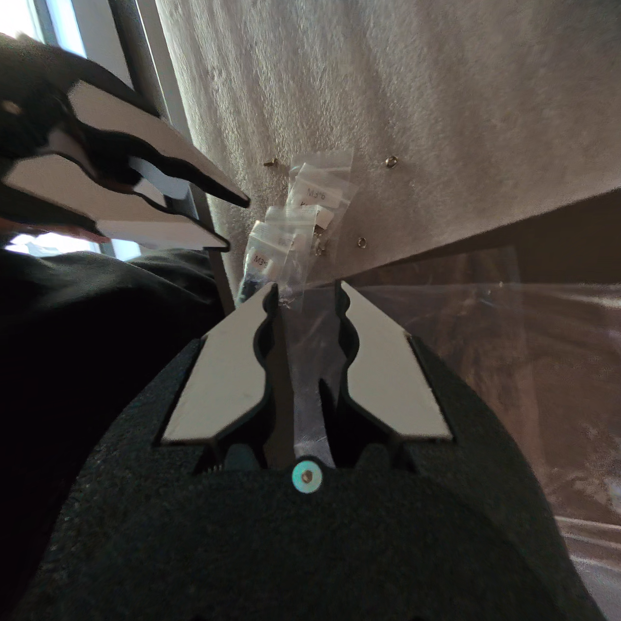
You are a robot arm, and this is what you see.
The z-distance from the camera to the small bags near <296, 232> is 0.151 m.
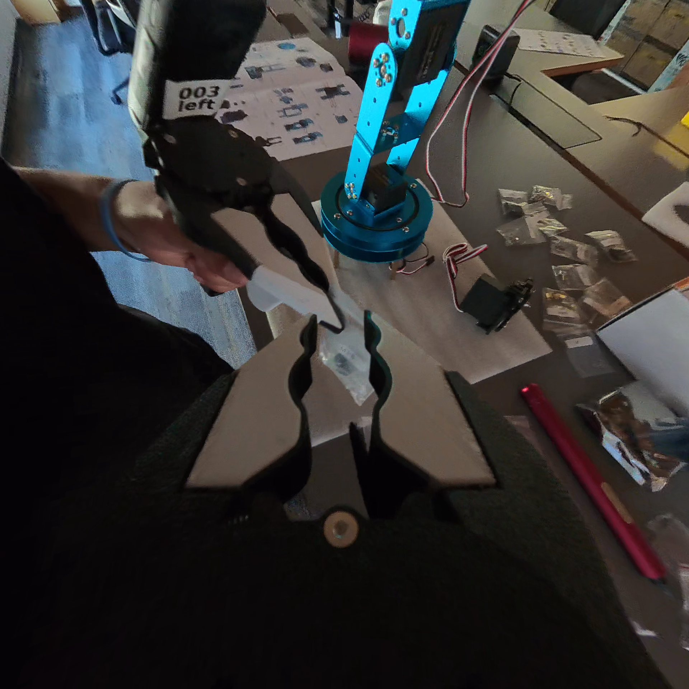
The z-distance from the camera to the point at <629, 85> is 2.985 m.
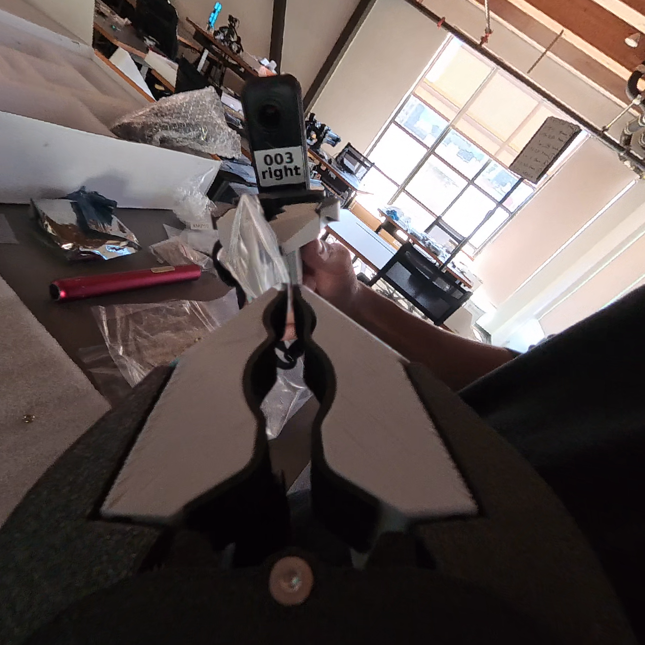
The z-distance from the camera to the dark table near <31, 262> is 0.318 m.
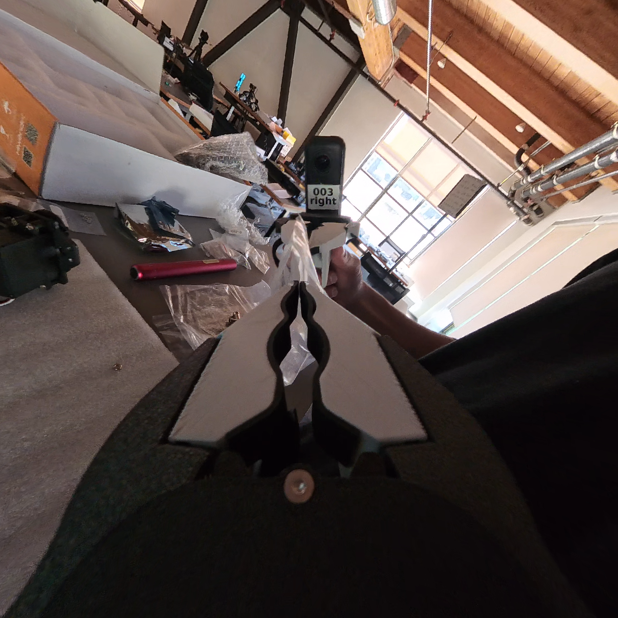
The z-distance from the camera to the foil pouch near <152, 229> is 0.351 m.
